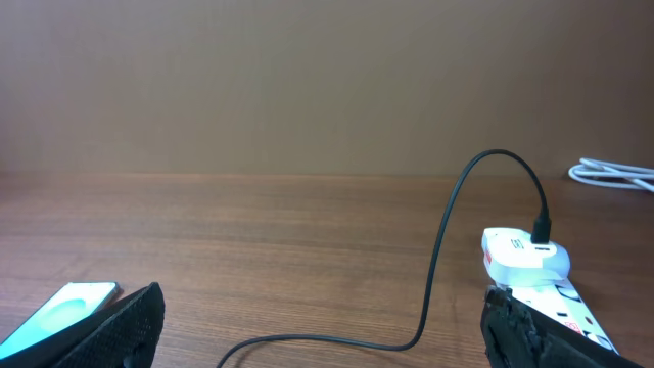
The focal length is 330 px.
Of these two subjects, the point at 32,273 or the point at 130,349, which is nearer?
the point at 130,349

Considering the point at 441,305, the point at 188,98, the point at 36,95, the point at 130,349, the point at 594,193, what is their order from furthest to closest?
the point at 36,95 > the point at 188,98 > the point at 594,193 > the point at 441,305 > the point at 130,349

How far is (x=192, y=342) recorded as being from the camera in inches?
12.22

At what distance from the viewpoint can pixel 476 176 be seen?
594 millimetres

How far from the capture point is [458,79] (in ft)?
1.753

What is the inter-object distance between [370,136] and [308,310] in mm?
352

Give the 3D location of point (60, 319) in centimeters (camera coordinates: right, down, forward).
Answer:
(-27.3, 14.1, 34.0)

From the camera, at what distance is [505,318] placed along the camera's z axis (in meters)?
0.083

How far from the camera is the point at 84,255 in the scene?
1.474 ft

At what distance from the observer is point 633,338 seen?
0.936 feet

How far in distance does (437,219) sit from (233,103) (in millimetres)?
413

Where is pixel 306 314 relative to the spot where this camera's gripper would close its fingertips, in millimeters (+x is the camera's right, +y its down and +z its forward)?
(-18, 98, 239)

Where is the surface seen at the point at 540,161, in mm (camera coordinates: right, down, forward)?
(372, -38, 567)

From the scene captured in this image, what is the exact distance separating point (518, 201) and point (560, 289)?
0.223m

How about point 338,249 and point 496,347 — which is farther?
point 338,249

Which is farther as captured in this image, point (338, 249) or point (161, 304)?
point (338, 249)

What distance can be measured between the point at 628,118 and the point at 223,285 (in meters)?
0.647

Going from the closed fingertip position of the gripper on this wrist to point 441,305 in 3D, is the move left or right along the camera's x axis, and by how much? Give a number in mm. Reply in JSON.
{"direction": "right", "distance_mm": 119}

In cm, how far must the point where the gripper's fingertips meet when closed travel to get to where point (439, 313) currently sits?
27.3

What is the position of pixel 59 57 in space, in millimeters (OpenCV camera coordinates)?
(-515, -244, 639)

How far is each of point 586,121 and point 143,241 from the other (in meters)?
0.706

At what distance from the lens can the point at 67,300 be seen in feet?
1.186

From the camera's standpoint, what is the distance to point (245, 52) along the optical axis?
0.573 metres

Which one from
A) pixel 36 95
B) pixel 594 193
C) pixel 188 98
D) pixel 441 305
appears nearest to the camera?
pixel 441 305

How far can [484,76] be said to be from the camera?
0.525 meters

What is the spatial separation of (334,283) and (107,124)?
0.605 meters

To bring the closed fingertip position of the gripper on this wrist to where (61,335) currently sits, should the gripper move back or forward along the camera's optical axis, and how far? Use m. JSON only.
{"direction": "back", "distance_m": 0.031}
